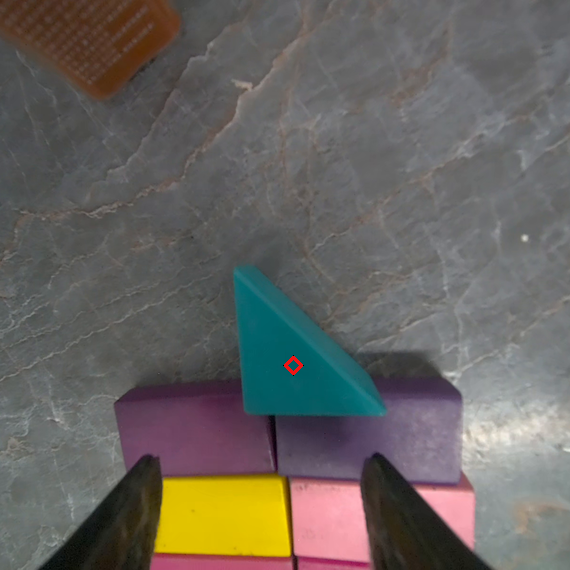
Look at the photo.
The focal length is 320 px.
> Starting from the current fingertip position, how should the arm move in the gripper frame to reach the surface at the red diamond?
right: 10 mm, up: 27 mm and forward: 12 mm
